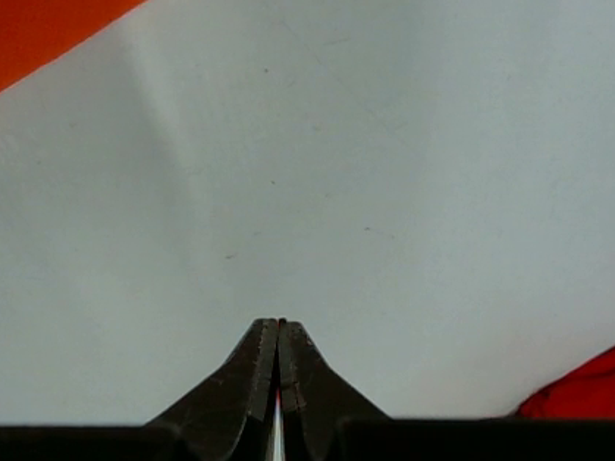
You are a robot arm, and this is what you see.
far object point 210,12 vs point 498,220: Point 498,220
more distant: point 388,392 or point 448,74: Point 388,392
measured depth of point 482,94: 25 centimeters
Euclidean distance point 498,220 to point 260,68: 18 centimeters
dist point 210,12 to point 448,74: 10 centimeters
